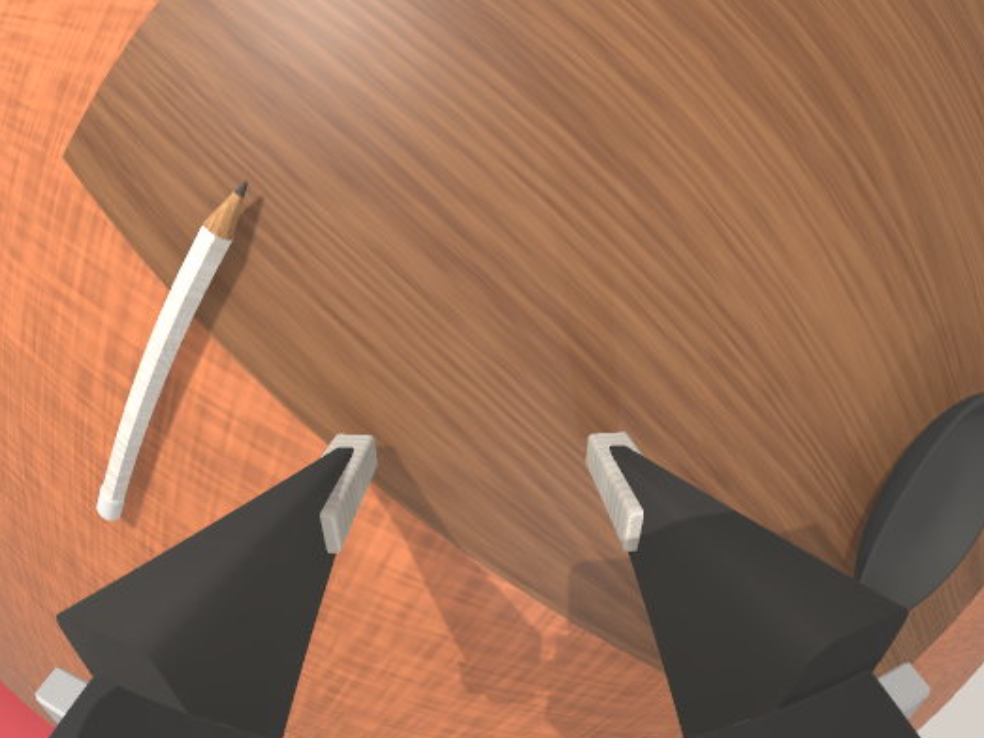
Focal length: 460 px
Camera frame question: should the TCP go up or down to point at the bowl seen at (937, 499)? Use a full sentence. Answer: Shift down, then it points at the bowl seen at (937, 499).
Compute the displacement from the fingertips to the pencil seen at (166, 347) in the end-effector frame. Use a full sentence. Answer: 8 centimeters left, 2 centimeters up and 0 centimeters back to get there.
pointing at the spot at pixel (262, 486): required horizontal and vertical move
Tell me briefly. Answer: Approximately 6 centimeters left and 2 centimeters down.
What's the planar correction from the current tool axis to the spot at pixel (523, 588)? Tell me briefly. Answer: Move the gripper 1 centimeter right and 5 centimeters down.
Fingertips: closer than 0.92 centimeters to the spot at pixel (412, 465)? Answer: No
Compared with the jaws, is the bowl seen at (937, 499) on the left or the right? Tell me briefly. Answer: Easy: right.
